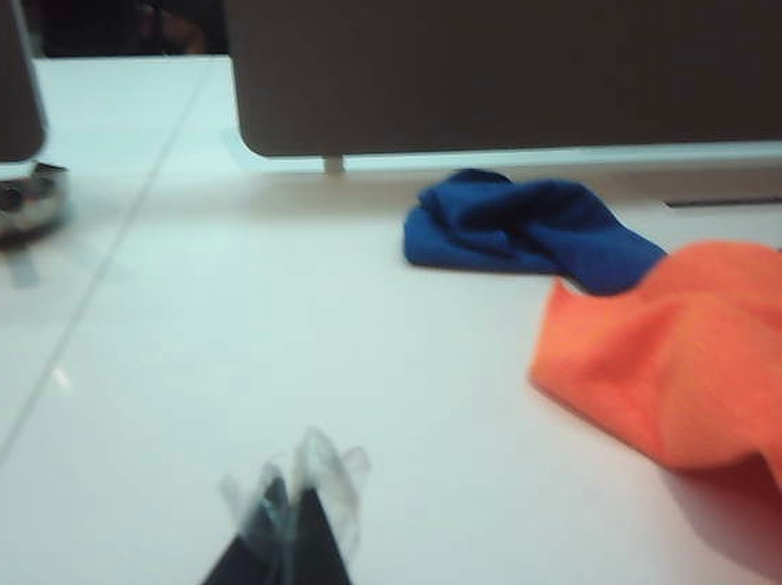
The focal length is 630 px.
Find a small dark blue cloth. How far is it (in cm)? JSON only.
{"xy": [519, 233], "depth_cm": 51.3}
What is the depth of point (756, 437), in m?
0.245
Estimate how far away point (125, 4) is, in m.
2.960
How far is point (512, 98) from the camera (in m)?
0.678
